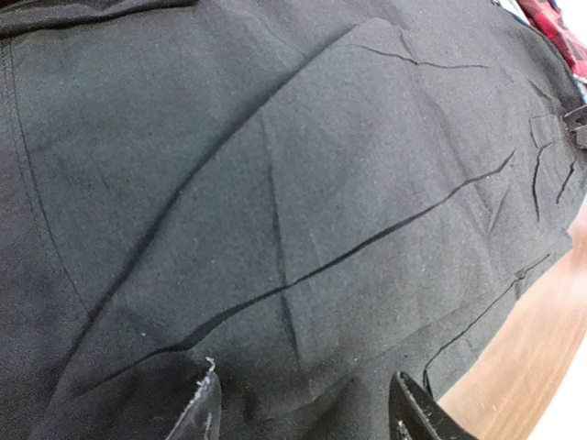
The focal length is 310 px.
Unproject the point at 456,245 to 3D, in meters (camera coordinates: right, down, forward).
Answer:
(0.078, 0.008, 0.143)

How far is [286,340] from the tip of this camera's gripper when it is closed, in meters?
0.019

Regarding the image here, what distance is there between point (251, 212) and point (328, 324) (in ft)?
0.166

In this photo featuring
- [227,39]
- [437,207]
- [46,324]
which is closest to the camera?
[46,324]

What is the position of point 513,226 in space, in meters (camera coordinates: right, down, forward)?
(0.137, -0.002, 0.168)

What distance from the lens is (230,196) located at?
4.27 inches

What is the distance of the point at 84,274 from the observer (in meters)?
0.085

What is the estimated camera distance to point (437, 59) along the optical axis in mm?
174

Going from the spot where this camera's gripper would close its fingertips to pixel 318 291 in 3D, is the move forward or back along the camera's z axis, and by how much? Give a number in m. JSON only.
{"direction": "forward", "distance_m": 0.020}

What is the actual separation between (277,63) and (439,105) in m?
0.100

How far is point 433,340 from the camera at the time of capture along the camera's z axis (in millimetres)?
129

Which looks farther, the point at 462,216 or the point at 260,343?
the point at 462,216

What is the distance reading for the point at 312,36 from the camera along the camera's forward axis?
13.8 centimetres

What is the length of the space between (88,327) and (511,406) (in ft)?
0.739

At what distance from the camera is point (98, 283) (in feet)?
0.282

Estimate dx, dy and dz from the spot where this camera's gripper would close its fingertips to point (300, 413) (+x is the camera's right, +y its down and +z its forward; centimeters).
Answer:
(-0.1, 1.6, 0.8)

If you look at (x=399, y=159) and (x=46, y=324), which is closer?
(x=46, y=324)

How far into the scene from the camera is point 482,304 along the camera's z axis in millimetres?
146

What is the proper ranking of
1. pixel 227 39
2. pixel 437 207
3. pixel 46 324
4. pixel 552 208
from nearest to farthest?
pixel 46 324, pixel 227 39, pixel 437 207, pixel 552 208

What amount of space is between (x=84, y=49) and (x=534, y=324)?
11.75 inches

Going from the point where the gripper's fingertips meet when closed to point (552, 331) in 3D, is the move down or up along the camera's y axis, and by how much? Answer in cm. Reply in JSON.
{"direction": "down", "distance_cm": 2.4}

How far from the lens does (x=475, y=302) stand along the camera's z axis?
14.3cm

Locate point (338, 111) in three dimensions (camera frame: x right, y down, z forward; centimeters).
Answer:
(1.7, -5.3, 13.1)

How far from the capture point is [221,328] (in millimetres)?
98

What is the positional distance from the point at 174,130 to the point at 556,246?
270mm

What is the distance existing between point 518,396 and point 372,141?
0.183m

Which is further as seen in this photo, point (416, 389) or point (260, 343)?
point (260, 343)
